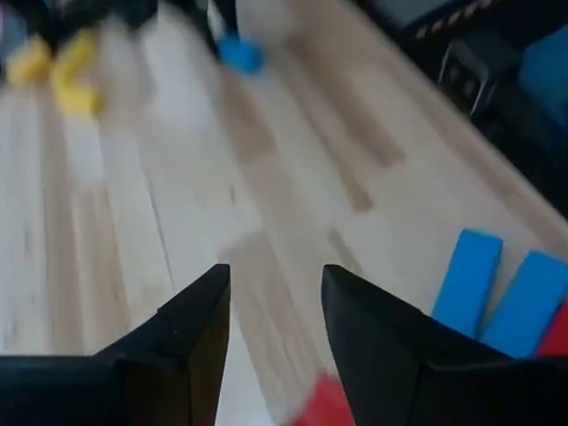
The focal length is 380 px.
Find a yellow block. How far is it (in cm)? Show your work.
Location: (28, 64)
Opposite edges: (7, 80), (49, 48)
Apparent size = sqrt((49 - 7)^2 + (80 - 48)^2) = 53 px
Real size: about 7.5 cm
Depth = focal length * real size / apparent size = 380 * 7.5 / 53 = 53.8 cm
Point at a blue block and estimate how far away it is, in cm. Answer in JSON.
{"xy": [541, 284], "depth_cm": 22.3}
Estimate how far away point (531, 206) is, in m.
0.259
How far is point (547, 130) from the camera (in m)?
0.254
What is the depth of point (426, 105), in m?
0.325
